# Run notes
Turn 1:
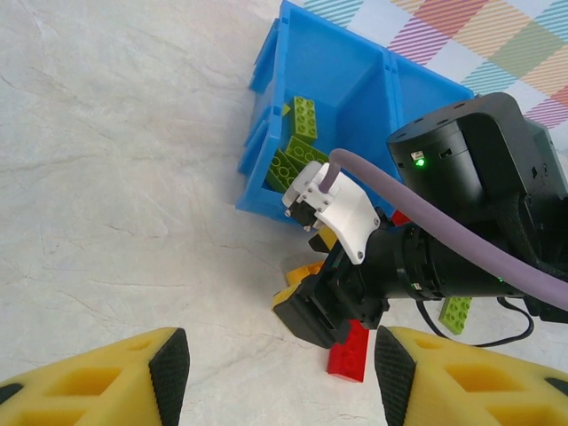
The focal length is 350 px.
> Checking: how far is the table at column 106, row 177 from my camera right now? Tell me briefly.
Somewhere near 35.0 centimeters.
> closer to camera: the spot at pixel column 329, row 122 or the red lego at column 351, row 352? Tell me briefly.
That would be the red lego at column 351, row 352.
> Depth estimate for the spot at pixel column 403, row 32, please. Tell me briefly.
I'd estimate 62.5 centimeters.
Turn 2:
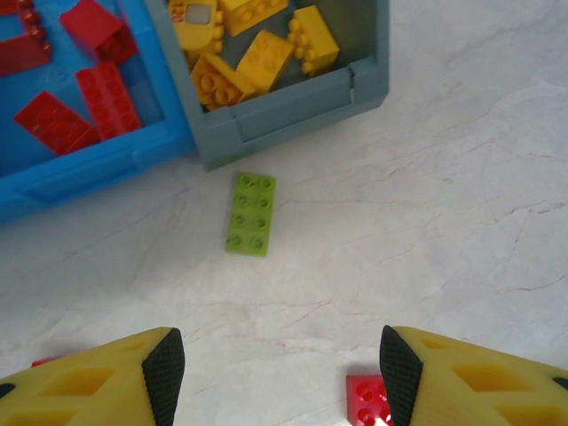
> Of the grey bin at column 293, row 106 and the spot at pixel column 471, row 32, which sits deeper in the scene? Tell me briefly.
Looks like the spot at pixel column 471, row 32.
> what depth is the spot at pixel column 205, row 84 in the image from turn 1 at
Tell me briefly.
I'd estimate 44.9 centimeters.
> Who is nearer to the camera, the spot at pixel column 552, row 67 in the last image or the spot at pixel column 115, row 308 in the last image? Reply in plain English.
the spot at pixel column 115, row 308 in the last image
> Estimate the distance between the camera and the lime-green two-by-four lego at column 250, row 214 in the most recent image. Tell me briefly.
I'd estimate 27.0 centimeters.
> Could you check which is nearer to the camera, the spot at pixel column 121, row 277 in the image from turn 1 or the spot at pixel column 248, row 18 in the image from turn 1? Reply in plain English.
The spot at pixel column 121, row 277 in the image from turn 1, it seems.
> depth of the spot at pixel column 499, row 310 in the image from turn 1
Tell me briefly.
50.6 centimeters or so.
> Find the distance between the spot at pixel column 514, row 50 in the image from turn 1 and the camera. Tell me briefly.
Looks like 62.5 centimeters.
